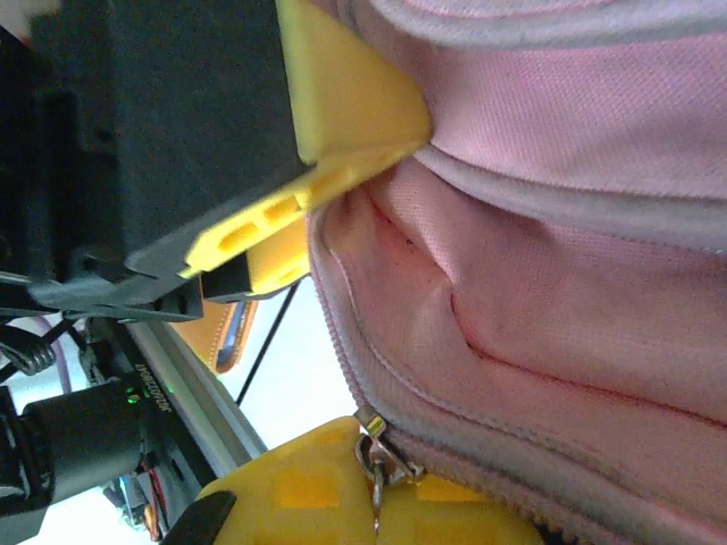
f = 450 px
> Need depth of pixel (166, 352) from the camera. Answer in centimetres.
The camera is 31.5 cm from pixel (166, 352).
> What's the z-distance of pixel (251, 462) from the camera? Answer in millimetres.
It's about 72 mm away.
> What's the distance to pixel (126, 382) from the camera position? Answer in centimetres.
30.4 cm or so.
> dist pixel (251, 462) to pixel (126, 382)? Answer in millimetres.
It comes to 276 mm.
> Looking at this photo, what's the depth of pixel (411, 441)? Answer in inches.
That's 3.1 in.
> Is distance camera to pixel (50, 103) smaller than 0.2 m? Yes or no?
yes
